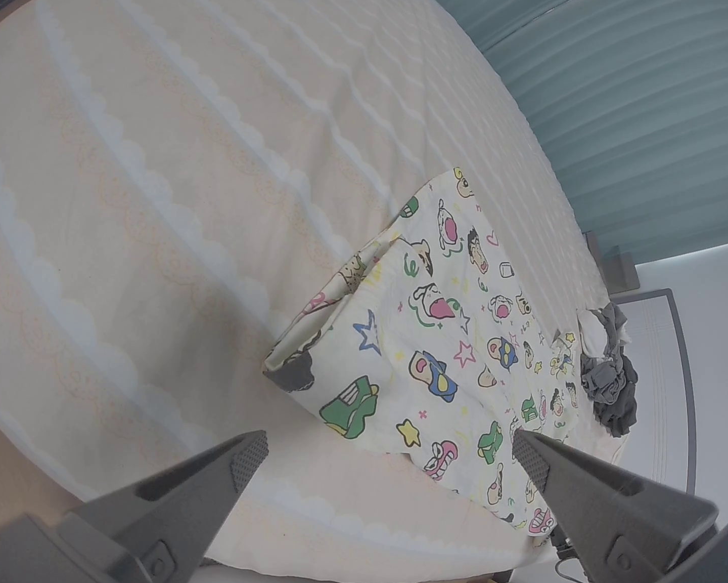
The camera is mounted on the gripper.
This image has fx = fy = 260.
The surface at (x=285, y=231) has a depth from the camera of 16.8 centimetres.
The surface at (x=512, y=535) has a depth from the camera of 24.4 centimetres.
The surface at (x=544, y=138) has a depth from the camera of 110.0 centimetres.
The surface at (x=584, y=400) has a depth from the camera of 56.8 centimetres.
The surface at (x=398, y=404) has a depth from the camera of 17.8 centimetres.
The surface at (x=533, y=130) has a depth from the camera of 110.0 centimetres.
